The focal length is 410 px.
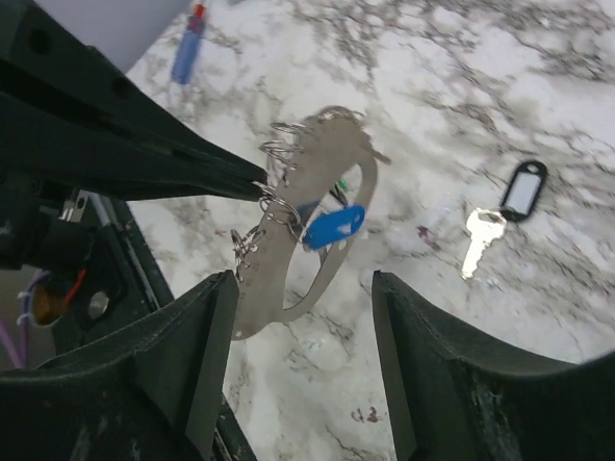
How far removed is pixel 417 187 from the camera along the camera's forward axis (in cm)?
32.0

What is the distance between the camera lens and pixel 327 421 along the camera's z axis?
290 mm

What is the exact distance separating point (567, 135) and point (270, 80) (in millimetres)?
300

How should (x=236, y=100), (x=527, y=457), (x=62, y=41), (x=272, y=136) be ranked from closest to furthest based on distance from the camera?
(x=527, y=457), (x=62, y=41), (x=272, y=136), (x=236, y=100)

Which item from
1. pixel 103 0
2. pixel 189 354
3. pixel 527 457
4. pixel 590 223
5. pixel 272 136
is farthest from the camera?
pixel 103 0

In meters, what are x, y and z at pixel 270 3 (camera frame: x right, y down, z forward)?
(-0.046, -0.281, 0.502)

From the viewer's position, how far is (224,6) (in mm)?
550

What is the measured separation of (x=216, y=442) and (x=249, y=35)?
17.48 inches

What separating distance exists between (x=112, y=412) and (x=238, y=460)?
293 mm

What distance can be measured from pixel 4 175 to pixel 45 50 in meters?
0.05

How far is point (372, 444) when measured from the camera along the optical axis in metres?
0.27

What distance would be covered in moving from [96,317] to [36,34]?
0.37 meters

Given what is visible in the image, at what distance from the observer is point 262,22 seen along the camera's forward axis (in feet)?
1.63

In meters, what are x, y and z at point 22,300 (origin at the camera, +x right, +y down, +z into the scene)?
(-0.362, 0.089, 0.521)

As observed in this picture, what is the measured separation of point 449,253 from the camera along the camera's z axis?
0.29m

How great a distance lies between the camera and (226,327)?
0.14 m

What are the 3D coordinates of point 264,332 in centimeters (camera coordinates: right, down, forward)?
(-3.5, 8.5, 34.1)

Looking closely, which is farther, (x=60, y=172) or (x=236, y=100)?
(x=236, y=100)

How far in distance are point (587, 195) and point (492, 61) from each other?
0.14 metres

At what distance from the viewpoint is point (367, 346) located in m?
0.30

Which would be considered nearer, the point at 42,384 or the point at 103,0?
the point at 42,384

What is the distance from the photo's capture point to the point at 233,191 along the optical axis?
20.0 centimetres

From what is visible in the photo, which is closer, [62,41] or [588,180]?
[62,41]
